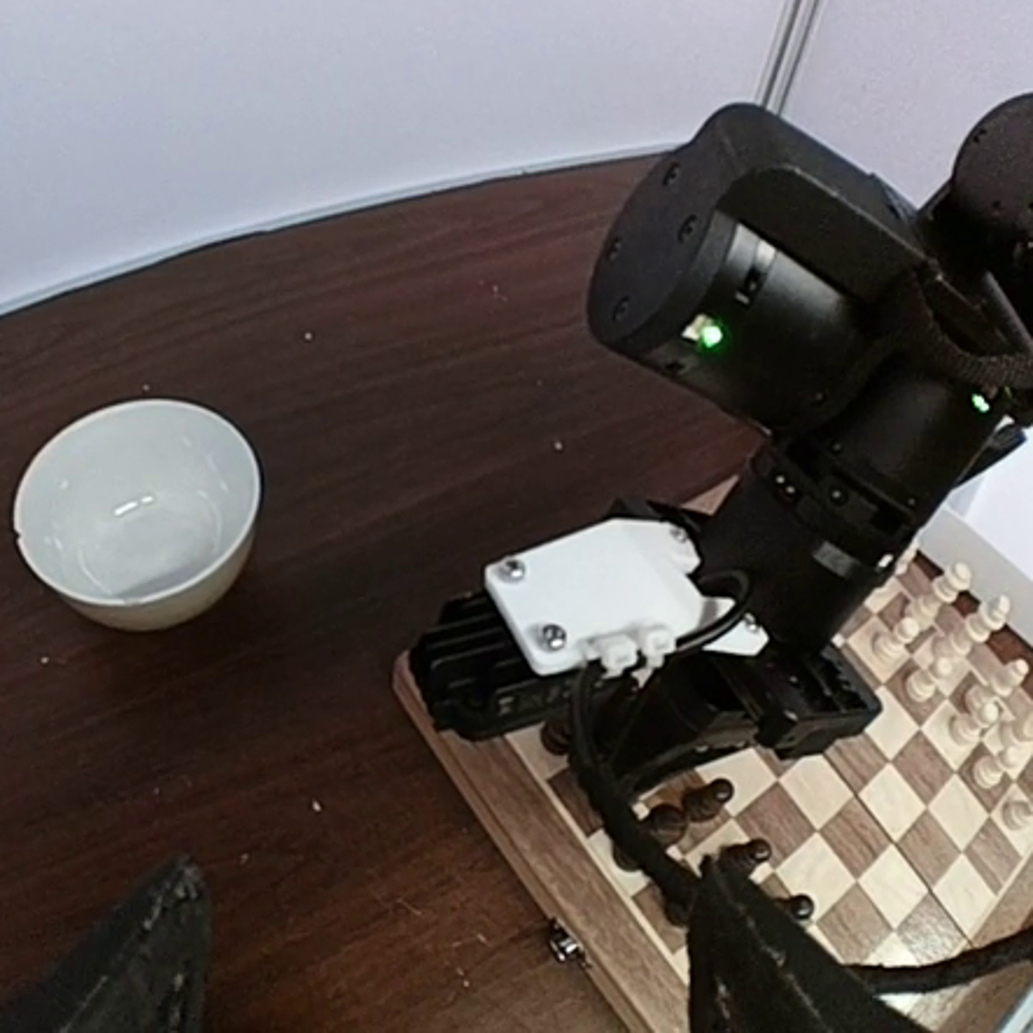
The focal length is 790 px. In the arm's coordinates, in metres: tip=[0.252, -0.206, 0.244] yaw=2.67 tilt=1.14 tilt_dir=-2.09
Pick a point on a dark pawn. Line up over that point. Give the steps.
Dark pawn: pixel (705, 800)
Where the gripper would land: (392, 1005)
Gap right in the image: about 0.127 m
Gap up in the image: about 0.079 m
Image right, in the arm's axes = (cos(yaw), sin(yaw)) = (cos(2.67), sin(2.67)) = (-0.891, 0.454)
Image up, in the arm's axes = (-sin(yaw), cos(yaw)) = (-0.454, -0.891)
Move = gap right * image right + gap up * image up = 0.127 * (-0.891, 0.454) + 0.079 * (-0.454, -0.891) = (-0.149, -0.013) m
Goal = tip + move = (0.252, -0.206) + (-0.149, -0.013) = (0.103, -0.219) m
Length of the move = sqrt((-0.149)^2 + (-0.013)^2) = 0.150 m
Lined up to begin with (within 0.02 m)? 0.150 >= 0.02, so no
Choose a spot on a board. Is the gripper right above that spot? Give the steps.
Board: pixel (880, 824)
Where the gripper would land: (392, 1005)
Gap right in the image: about 0.220 m
Gap up in the image: about 0.064 m
Image right, in the arm's axes = (cos(yaw), sin(yaw)) = (cos(2.67), sin(2.67)) = (-0.891, 0.454)
Image up, in the arm's axes = (-sin(yaw), cos(yaw)) = (-0.454, -0.891)
Move = gap right * image right + gap up * image up = 0.220 * (-0.891, 0.454) + 0.064 * (-0.454, -0.891) = (-0.225, 0.043) m
Goal = tip + move = (0.252, -0.206) + (-0.225, 0.043) = (0.027, -0.163) m
Length of the move = sqrt((-0.225)^2 + 0.043^2) = 0.229 m
Lined up (within 0.02 m)? 0.229 >= 0.02, so no
